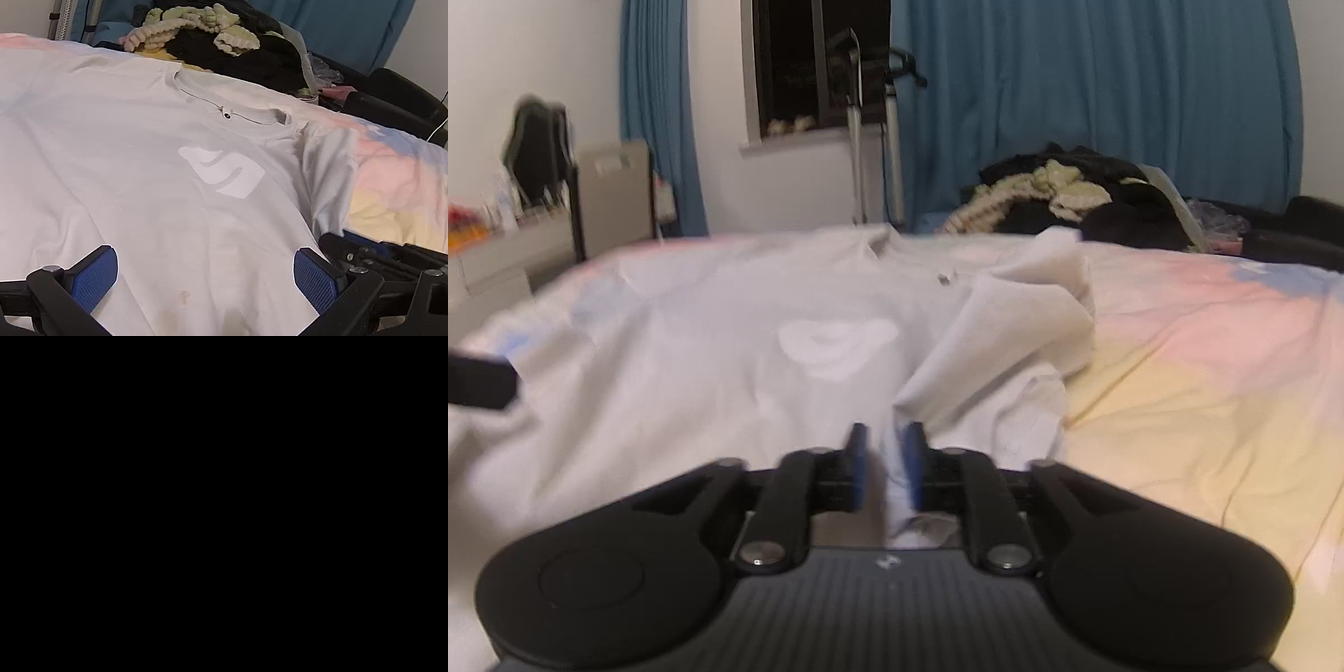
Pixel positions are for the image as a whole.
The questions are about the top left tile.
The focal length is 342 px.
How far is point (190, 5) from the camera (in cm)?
133.9
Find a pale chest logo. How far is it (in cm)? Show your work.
Pixel: (223, 175)
Edges: (180, 148), (256, 186)
Apparent size = √((256 - 180)² + (186 - 148)²) = 85 px
Real size ≈ 9.4 cm
Depth = focal length × real size / apparent size = 342 × 9.4 / 85 = 37.8 cm
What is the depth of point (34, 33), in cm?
134.2
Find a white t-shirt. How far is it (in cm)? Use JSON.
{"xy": [118, 162], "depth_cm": 31.8}
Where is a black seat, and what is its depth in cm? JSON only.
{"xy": [391, 94], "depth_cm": 161.1}
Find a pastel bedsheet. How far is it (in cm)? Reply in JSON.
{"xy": [413, 185], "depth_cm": 54.4}
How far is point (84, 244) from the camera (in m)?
0.207
